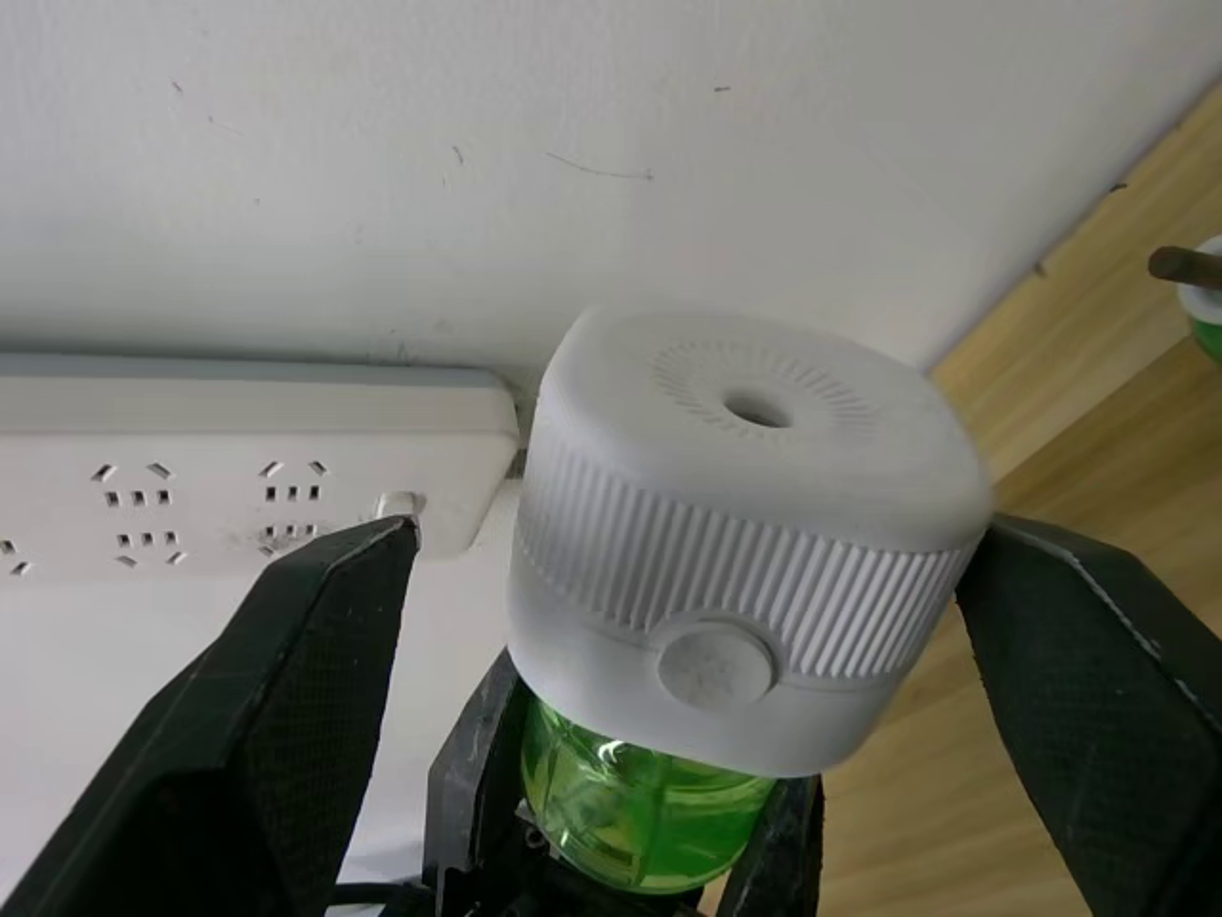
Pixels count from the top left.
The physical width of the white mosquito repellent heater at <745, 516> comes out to 2.0 in.
